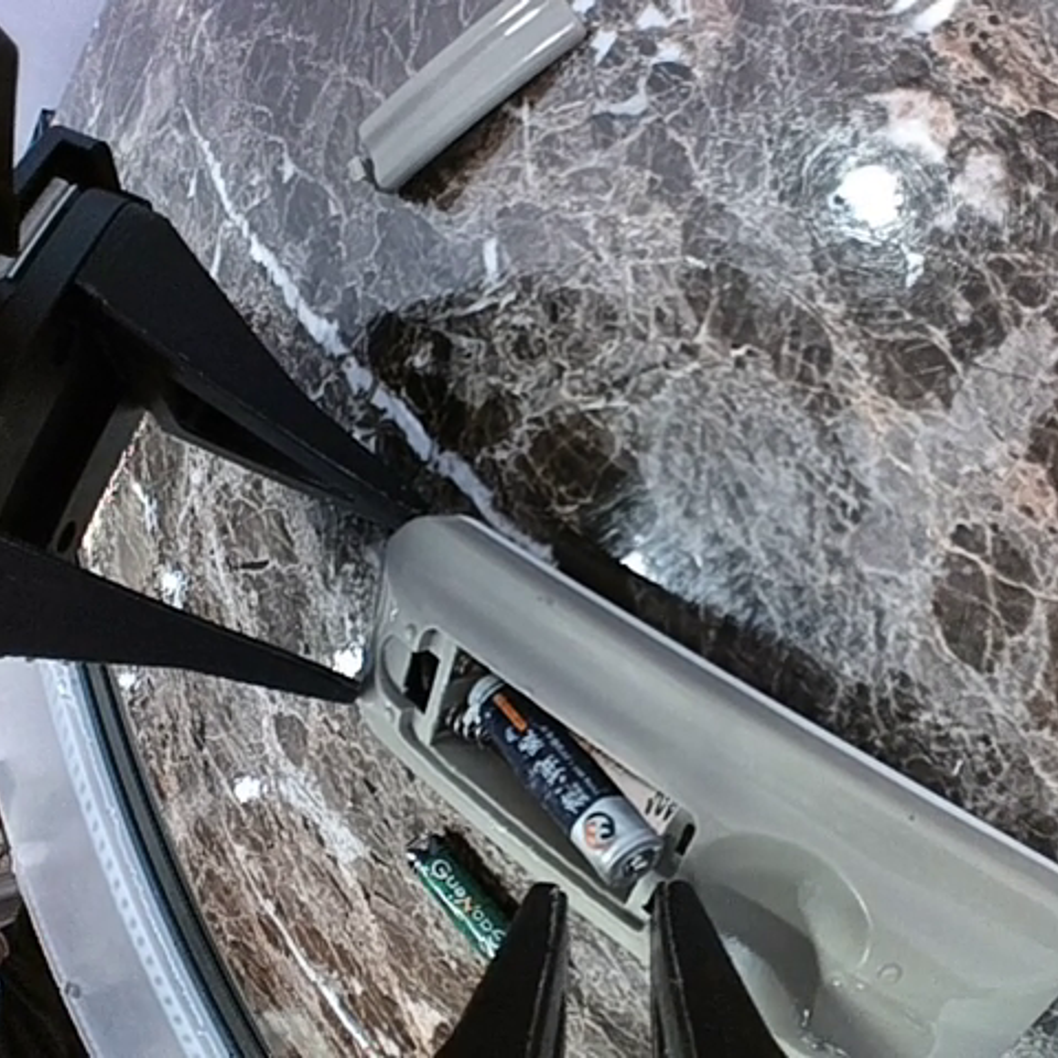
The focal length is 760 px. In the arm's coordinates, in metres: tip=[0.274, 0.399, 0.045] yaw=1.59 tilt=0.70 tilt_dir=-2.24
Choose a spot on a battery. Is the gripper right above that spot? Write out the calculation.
Battery: at (558, 772)
Where the gripper would land: (711, 835)
Gap right in the image ≈ -0.013 m
Gap up in the image ≈ 0.016 m
Image right, in the arm's axes = (cos(yaw), sin(yaw)) = (cos(1.59), sin(1.59)) = (-0.019, 1.000)
Image up, in the arm's axes = (-sin(yaw), cos(yaw)) = (-1.000, -0.019)
Move = gap right * image right + gap up * image up = -0.013 * (-0.019, 1.000) + 0.016 * (-1.000, -0.019) = (-0.016, -0.013) m
New position = tip + move = (0.274, 0.399) + (-0.016, -0.013) = (0.258, 0.386) m
Distance to move = sqrt((-0.016)^2 + (-0.013)^2) = 0.021 m
Lined up (within 0.02 m)? 0.021 >= 0.02, so no
